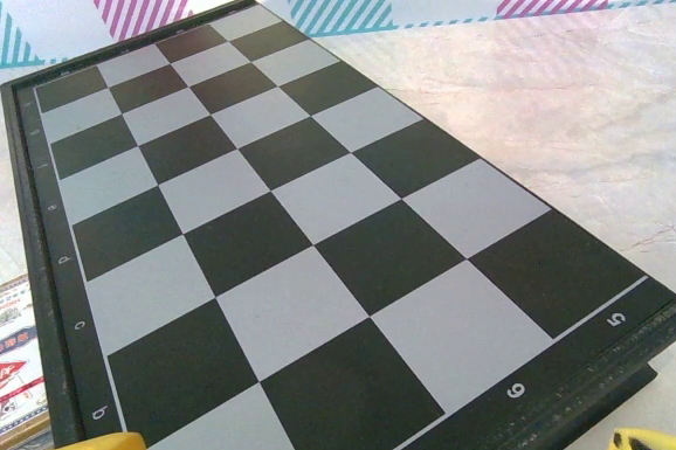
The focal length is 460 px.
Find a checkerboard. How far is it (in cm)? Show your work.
Position in the image: (310, 295)
Opposite edges: (69, 363), (527, 190)
Apparent size = √((527 − 69)² + (363 − 190)²) = 490 px
True size ≈ 17.4 cm
Distance from the camera = focal length × true size / apparent size = 460 × 17.4 / 490 = 16.3 cm
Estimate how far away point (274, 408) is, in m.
0.133
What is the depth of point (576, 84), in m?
0.289
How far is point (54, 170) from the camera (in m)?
0.227
